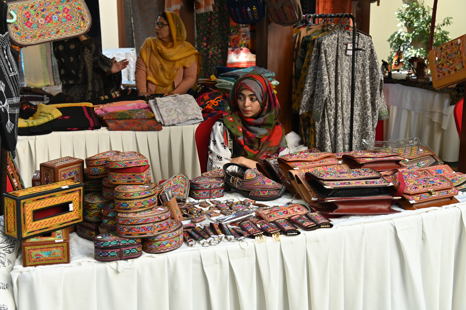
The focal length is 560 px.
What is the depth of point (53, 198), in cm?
156.7
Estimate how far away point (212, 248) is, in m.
1.58
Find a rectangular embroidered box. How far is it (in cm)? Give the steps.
Location: (43, 209)
Endpoints: (5, 220), (82, 197)
Apparent span = sqrt((82 - 5)^2 + (220 - 197)^2) = 80 px
True span: about 22.2 cm
Depth = focal length * true span / apparent span = 560 * 22.2 / 80 = 155.4 cm
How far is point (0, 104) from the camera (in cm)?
152.5
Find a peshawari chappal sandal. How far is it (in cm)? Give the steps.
Location: (252, 183)
Endpoints: (223, 169), (281, 196)
Apparent span = sqrt((281 - 223)^2 + (196 - 169)^2) = 64 px
True span: about 21.7 cm
Depth = focal length * true span / apparent span = 560 * 21.7 / 64 = 189.9 cm
